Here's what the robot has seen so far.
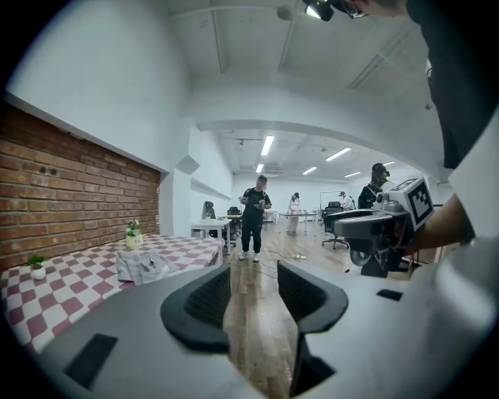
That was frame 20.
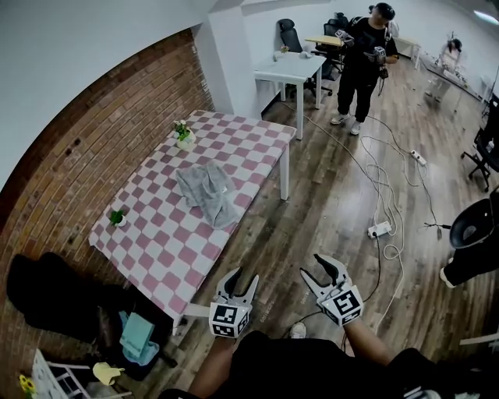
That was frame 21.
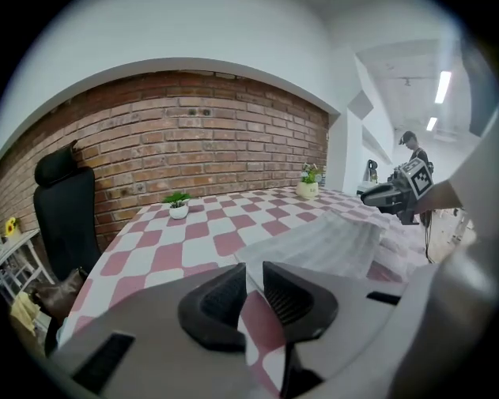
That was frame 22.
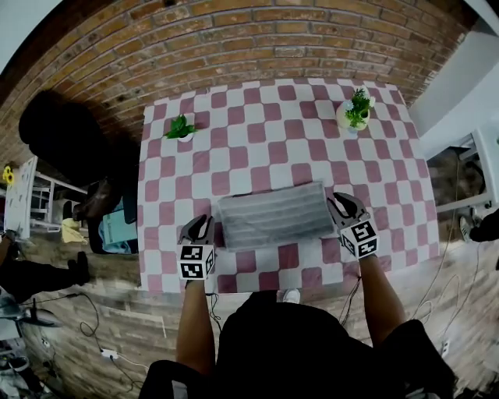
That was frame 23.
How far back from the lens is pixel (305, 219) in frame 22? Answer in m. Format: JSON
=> {"result_m": 0.37}
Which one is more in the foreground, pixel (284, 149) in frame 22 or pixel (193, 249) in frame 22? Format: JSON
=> {"result": "pixel (193, 249) in frame 22"}
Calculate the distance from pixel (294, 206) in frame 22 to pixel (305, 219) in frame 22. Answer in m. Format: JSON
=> {"result_m": 0.11}
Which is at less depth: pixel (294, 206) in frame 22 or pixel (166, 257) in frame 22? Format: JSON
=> {"result": "pixel (166, 257) in frame 22"}
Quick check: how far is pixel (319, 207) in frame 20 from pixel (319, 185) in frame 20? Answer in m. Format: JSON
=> {"result_m": 1.03}
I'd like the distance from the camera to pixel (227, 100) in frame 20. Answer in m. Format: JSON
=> {"result_m": 1.38}
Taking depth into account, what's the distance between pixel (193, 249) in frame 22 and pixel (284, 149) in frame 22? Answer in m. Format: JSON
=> {"result_m": 0.80}
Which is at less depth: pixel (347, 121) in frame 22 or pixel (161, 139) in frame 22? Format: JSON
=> {"result": "pixel (161, 139) in frame 22"}
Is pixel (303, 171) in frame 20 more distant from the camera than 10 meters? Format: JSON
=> {"result": false}
